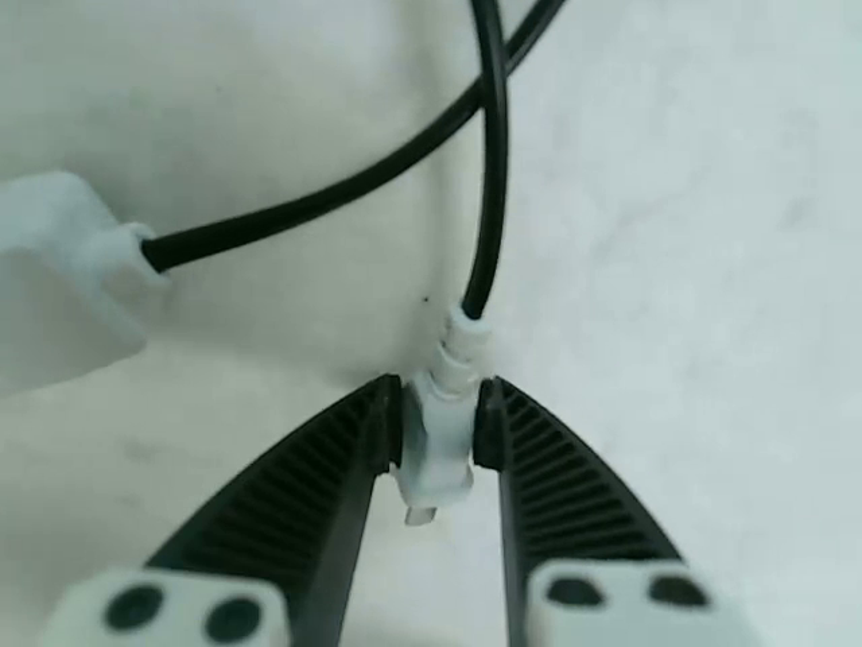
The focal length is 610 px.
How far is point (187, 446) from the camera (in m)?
0.139
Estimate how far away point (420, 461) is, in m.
0.123
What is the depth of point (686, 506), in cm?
15.0
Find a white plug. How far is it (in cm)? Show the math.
Pixel: (82, 293)
Edges: (84, 182), (84, 372)
Size in the image = 372 − 182 = 190 px
True size ≈ 3.0 cm
Depth = focal length × true size / size in the image = 610 × 3.0 / 190 = 9.6 cm
